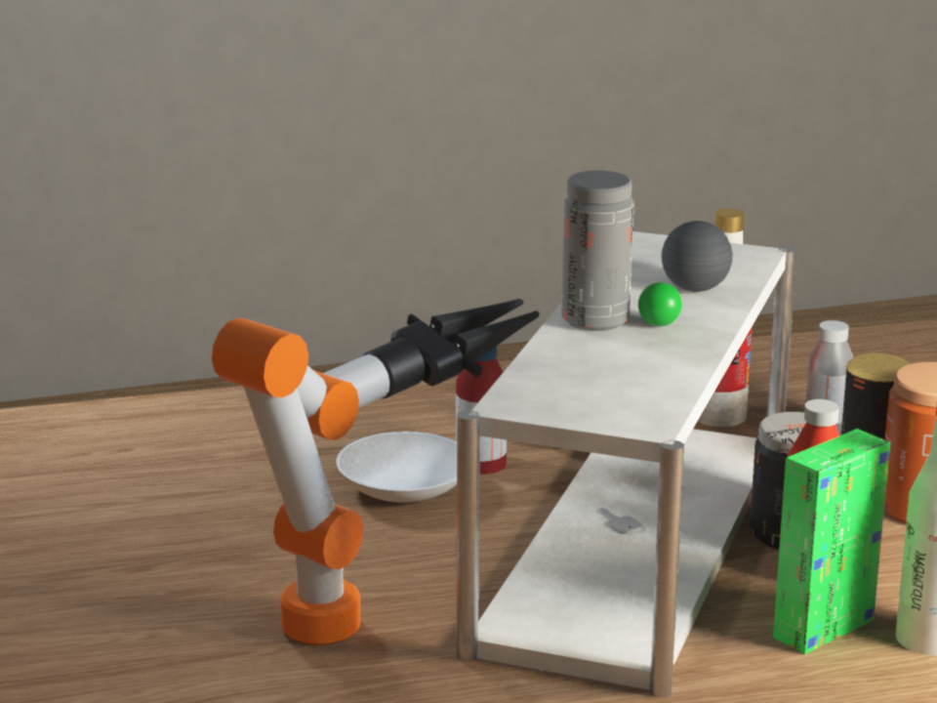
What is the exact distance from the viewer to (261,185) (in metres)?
4.353

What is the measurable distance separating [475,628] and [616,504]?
29.5 cm

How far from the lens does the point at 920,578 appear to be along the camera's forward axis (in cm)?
176.7

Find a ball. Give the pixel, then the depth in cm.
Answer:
(660, 304), 185.1 cm

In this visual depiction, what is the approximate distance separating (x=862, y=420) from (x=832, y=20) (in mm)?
2705

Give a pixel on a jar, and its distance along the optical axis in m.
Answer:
[597, 250], 1.828 m

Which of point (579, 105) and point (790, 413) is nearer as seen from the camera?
point (790, 413)

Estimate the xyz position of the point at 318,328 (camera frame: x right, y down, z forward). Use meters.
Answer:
(-0.326, -0.050, 4.516)

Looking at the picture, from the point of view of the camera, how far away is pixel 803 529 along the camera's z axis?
5.747 feet

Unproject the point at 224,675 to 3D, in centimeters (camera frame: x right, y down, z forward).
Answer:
(-20.6, 27.3, 175.3)

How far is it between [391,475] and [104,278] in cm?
234.6

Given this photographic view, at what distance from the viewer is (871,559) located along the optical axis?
5.941ft

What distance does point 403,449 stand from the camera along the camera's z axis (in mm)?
2126

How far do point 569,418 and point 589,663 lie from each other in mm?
216

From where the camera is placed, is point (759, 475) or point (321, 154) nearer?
point (759, 475)

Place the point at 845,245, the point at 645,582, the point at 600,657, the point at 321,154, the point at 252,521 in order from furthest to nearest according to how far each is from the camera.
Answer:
1. the point at 845,245
2. the point at 321,154
3. the point at 252,521
4. the point at 645,582
5. the point at 600,657

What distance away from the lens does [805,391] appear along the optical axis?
2.310m

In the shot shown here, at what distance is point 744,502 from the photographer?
201.7 cm

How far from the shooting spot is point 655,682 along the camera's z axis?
5.645 feet
